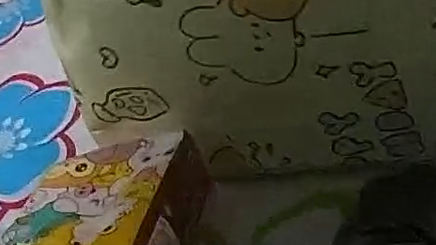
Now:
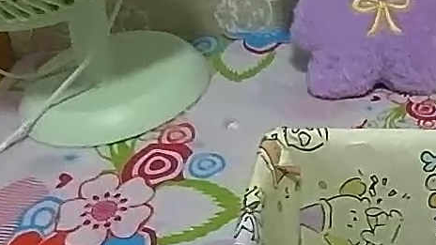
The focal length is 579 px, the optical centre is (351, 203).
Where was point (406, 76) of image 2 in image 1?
out of view
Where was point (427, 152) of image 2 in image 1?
out of view
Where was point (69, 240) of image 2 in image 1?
out of view
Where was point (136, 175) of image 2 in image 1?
out of view
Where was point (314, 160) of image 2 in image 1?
out of view
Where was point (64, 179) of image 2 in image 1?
out of view
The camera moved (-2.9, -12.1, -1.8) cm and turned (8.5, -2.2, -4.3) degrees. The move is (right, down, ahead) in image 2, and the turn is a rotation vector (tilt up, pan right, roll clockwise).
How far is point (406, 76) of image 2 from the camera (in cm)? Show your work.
In image 1: out of view, so can't triangulate
Depth ≈ 45.0 cm
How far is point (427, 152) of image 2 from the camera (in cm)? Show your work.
In image 1: out of view, so can't triangulate
Depth ≈ 25.5 cm
